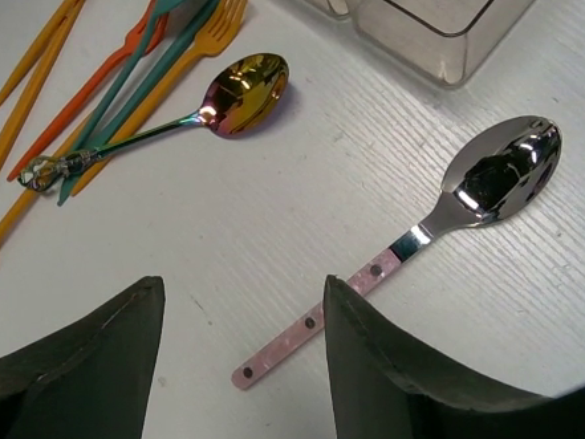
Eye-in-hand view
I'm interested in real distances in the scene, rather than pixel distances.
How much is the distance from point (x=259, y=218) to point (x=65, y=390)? Approx. 23.5 cm
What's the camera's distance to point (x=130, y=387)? Approx. 11.3 cm
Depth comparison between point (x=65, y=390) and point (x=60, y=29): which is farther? Point (x=60, y=29)
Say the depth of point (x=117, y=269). Approx. 33.1 cm
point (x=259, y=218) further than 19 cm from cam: Yes
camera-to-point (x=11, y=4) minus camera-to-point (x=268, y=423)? Approx. 10.6 cm
